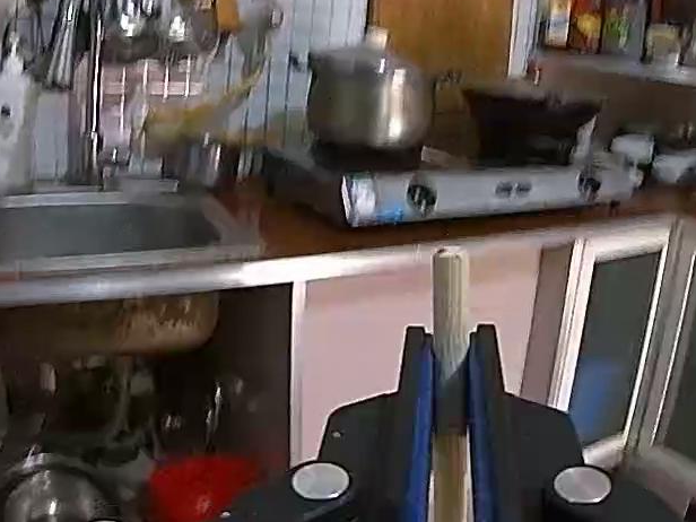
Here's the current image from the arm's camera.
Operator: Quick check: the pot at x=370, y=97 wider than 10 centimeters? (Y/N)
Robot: Y
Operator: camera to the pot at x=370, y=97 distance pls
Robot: 121.7 centimeters
